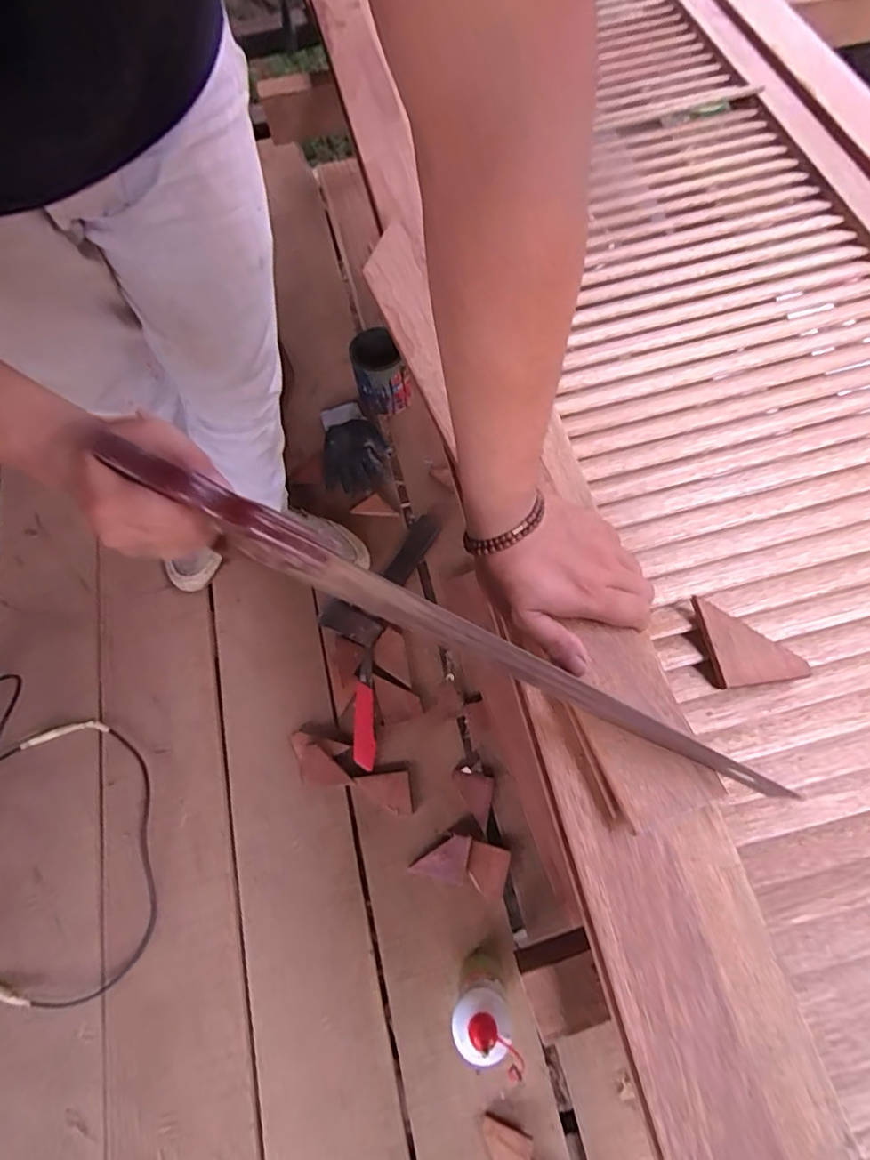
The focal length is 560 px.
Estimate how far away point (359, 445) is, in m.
1.12
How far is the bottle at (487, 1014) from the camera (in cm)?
66.7
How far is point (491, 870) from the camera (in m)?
0.81
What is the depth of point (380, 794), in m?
0.86
